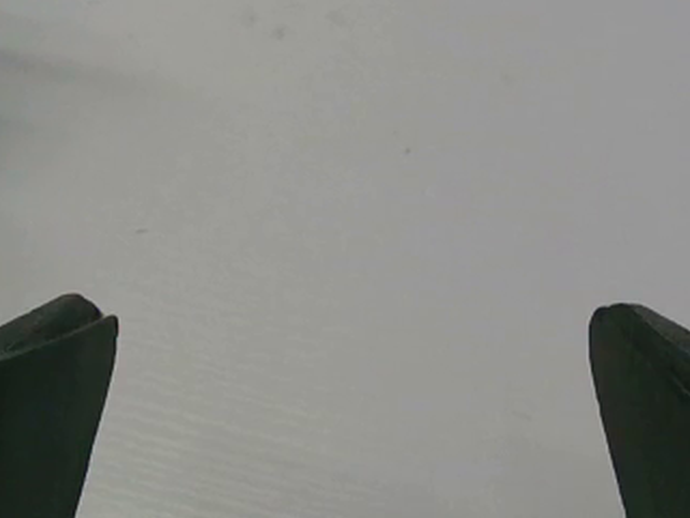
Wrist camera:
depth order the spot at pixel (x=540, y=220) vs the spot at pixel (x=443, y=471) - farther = the spot at pixel (x=540, y=220)
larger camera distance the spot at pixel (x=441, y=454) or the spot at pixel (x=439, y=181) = the spot at pixel (x=439, y=181)
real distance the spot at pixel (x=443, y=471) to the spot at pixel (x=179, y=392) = 9.0 centimeters
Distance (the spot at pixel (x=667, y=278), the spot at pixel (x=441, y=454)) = 12.1 centimeters
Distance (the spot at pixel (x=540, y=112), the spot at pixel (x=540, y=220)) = 6.5 centimeters
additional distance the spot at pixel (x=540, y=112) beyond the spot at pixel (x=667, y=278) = 5.2 centimeters
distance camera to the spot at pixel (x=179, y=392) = 28.3 centimeters
